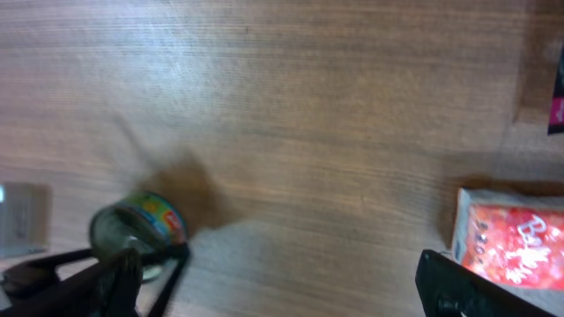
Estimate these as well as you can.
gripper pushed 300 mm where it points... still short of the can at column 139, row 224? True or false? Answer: False
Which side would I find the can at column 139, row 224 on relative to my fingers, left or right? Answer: Left
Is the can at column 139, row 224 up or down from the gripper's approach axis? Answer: Down
